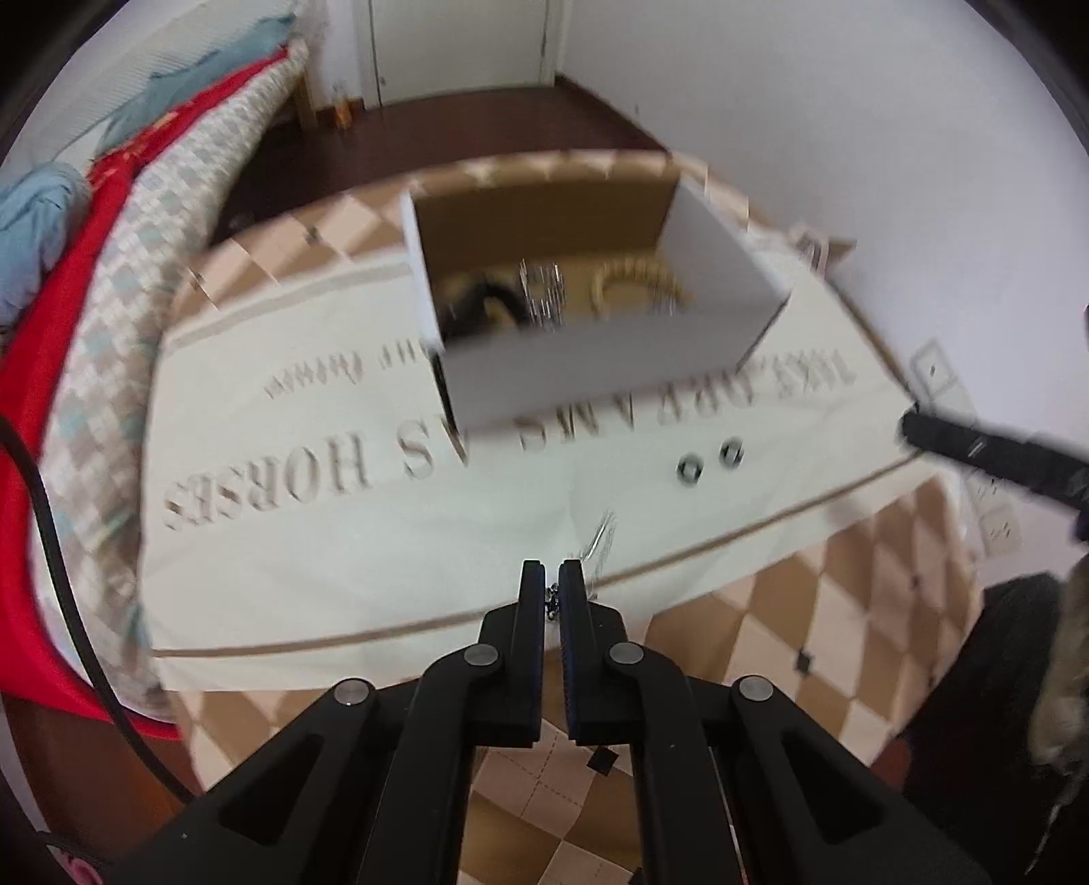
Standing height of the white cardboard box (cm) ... 7
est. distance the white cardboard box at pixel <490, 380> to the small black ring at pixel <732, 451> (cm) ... 14
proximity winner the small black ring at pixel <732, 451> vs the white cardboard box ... white cardboard box
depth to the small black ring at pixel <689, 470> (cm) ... 22
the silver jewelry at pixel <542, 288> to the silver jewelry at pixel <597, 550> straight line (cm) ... 17
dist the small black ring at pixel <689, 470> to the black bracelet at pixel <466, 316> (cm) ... 15
